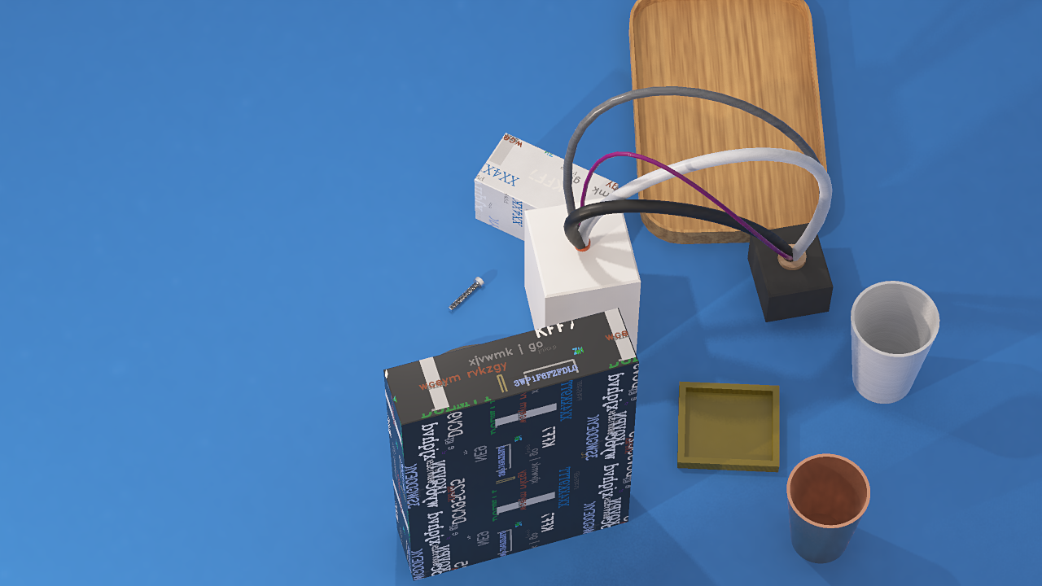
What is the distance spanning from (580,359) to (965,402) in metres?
0.500

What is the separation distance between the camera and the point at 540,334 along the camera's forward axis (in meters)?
2.441

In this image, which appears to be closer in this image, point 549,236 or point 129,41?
point 549,236

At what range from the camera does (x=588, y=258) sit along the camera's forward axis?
2.673 meters

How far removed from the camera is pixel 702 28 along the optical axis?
2982 millimetres

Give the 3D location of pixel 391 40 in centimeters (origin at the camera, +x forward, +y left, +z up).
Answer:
(297.8, 13.5, 26.4)

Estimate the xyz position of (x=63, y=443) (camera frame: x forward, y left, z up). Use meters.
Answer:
(2.731, 0.438, -0.144)

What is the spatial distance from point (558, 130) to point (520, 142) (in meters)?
0.104

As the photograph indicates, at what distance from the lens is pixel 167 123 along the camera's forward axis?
9.594 feet

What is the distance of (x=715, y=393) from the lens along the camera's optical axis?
275.5 cm

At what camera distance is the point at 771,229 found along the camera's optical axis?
279.6 centimetres

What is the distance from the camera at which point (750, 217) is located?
2.860m

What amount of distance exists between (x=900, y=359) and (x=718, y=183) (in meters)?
0.323

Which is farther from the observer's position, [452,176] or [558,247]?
[452,176]

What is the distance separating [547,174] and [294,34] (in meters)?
0.352

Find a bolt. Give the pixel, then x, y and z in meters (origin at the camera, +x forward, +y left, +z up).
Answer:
[467, 293], at (2.809, 0.052, 0.000)

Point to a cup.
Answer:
(825,505)

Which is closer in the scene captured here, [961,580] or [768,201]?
[961,580]

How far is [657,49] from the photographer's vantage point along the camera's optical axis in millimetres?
2968
